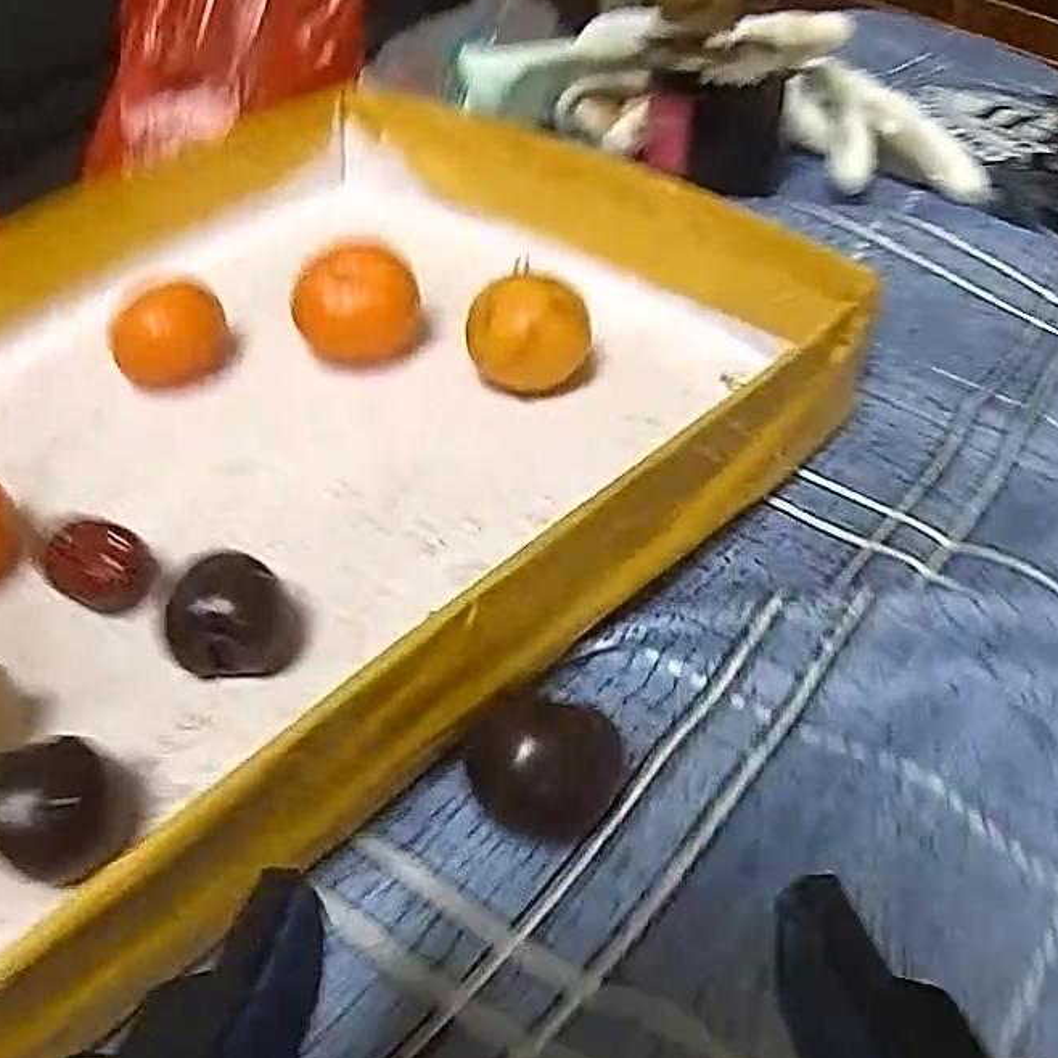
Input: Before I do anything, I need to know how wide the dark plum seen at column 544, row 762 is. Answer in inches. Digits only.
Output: 1.1
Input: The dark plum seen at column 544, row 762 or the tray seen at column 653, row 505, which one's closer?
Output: dark plum
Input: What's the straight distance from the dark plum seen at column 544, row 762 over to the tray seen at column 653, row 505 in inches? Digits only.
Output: 2.3
